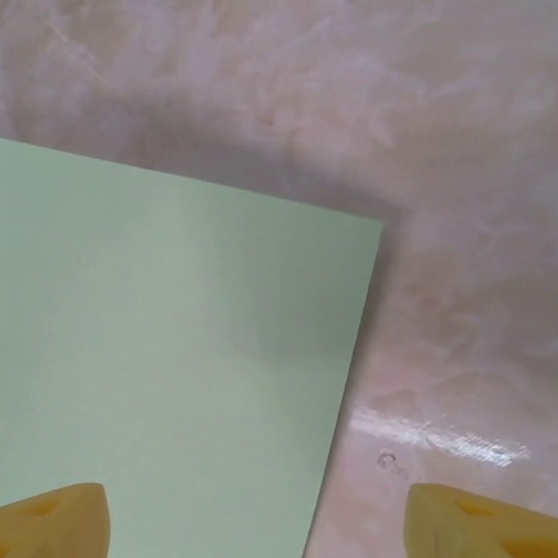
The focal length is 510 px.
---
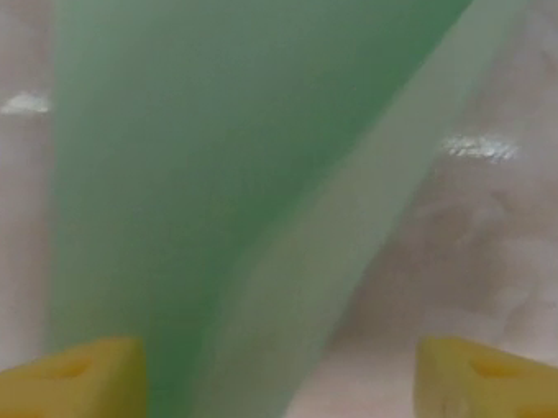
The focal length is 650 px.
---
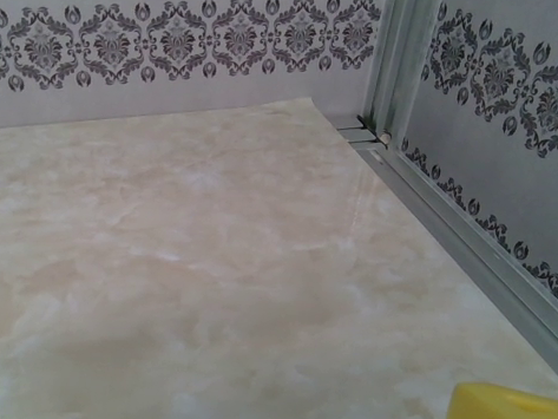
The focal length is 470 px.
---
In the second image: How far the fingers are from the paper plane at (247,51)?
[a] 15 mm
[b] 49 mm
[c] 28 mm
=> b
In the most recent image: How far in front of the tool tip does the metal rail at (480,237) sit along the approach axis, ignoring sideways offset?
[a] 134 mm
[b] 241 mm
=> b
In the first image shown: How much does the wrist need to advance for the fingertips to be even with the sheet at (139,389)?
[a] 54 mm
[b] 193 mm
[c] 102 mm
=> c
